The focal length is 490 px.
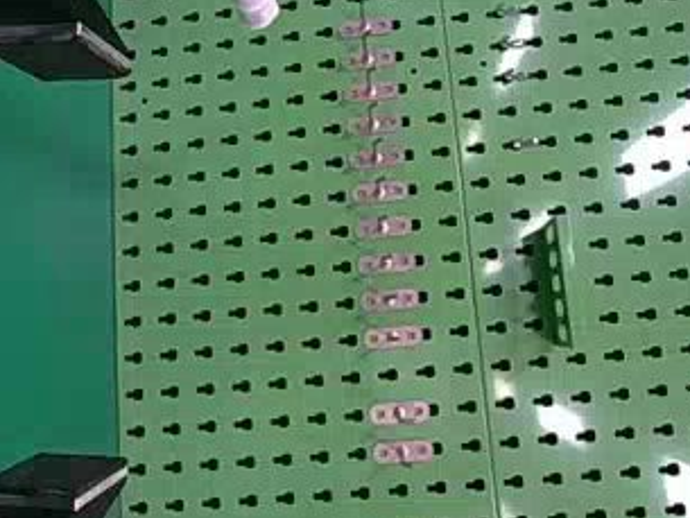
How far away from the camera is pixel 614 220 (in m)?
0.64

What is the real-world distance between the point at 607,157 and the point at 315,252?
1.393 ft

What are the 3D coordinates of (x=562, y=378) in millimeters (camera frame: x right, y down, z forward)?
(286, 158, 625)

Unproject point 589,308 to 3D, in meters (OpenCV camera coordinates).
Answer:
(0.326, 0.066, 0.633)

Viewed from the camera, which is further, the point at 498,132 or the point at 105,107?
the point at 105,107

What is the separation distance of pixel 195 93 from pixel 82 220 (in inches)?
9.56

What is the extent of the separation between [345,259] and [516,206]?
246 millimetres

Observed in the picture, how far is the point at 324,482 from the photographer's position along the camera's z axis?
0.64m

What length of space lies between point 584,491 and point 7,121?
809 millimetres

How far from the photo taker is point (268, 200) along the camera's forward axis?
0.70 m

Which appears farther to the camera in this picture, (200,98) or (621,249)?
(200,98)

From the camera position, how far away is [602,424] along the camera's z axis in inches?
24.07

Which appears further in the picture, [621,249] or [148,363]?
[148,363]

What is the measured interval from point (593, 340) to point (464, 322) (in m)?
0.17

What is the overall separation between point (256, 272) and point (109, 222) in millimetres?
225

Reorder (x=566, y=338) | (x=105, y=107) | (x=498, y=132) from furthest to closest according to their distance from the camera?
(x=105, y=107), (x=498, y=132), (x=566, y=338)

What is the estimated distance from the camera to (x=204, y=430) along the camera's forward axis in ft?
2.23

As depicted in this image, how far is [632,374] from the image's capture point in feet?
2.02

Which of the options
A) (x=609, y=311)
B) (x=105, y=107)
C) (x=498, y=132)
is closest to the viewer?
(x=609, y=311)

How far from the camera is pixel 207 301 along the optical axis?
69.1 cm

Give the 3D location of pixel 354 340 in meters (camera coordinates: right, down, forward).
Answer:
(0.013, 0.113, 0.678)

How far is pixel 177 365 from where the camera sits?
68.4 centimetres

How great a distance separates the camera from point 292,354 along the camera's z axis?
26.29 inches
